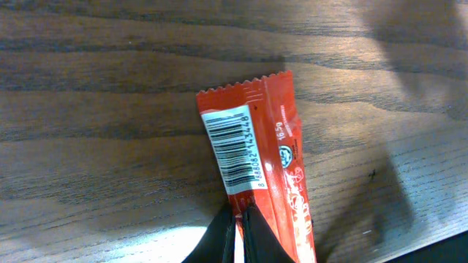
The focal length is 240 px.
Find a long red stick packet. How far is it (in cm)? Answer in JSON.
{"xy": [247, 109], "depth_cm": 8.1}
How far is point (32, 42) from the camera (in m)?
0.062
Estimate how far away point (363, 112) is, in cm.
10.2
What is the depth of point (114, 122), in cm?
7.4
